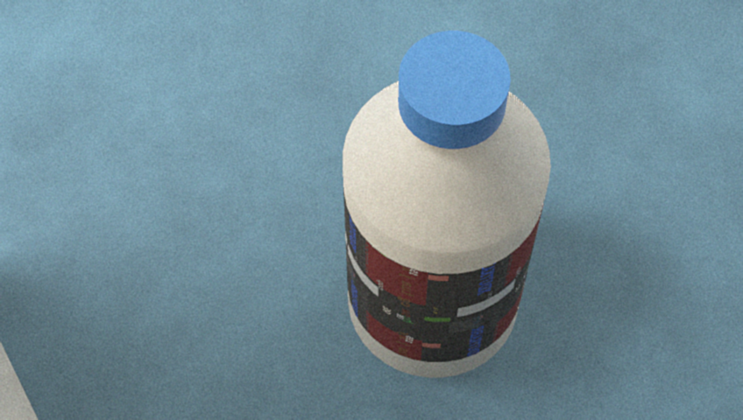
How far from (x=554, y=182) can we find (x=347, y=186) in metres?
0.140

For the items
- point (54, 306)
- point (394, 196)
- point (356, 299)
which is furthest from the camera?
point (54, 306)

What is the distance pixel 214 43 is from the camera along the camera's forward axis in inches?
21.60

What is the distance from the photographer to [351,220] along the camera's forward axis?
415 millimetres

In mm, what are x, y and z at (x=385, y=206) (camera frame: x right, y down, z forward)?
(4, -1, 391)

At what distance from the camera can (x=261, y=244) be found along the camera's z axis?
1.664 feet

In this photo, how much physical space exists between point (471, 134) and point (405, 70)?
0.025m

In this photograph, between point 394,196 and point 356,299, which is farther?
point 356,299

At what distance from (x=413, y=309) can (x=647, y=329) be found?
0.345ft

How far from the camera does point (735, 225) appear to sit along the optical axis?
511mm

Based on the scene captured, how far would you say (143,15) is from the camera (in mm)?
555

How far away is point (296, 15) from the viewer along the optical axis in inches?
21.84

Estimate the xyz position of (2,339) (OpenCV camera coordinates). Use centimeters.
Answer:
(-13.2, 4.7, 49.0)

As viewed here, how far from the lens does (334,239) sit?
1.667ft

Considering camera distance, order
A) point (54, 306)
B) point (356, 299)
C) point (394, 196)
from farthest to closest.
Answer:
point (54, 306) > point (356, 299) > point (394, 196)

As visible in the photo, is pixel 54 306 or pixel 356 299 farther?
pixel 54 306

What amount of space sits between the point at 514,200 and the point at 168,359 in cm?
15.8

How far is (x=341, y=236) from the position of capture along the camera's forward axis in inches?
20.02

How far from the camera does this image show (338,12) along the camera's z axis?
0.555 meters

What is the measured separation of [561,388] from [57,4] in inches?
10.07

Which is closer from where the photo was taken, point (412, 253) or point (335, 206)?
point (412, 253)

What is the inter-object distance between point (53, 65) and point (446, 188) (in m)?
0.226

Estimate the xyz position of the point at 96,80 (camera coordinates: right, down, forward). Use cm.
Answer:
(-10.9, -5.1, 54.0)
